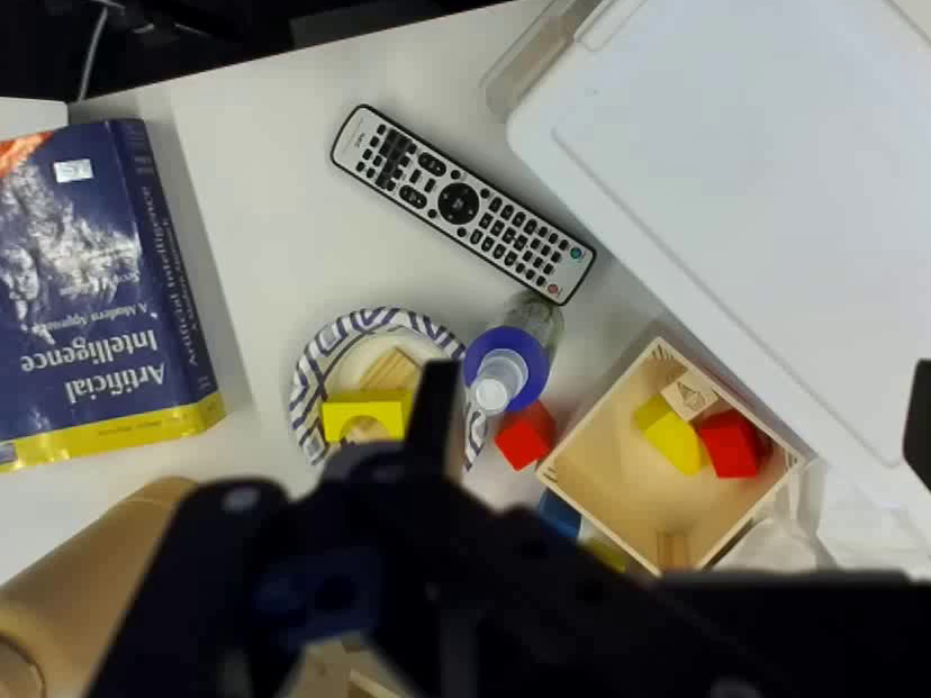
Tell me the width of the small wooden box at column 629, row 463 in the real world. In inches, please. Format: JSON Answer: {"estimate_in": 5.6}
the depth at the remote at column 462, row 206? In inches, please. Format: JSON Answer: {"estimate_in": 23.7}
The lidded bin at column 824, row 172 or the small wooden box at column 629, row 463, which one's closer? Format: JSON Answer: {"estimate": "lidded bin"}
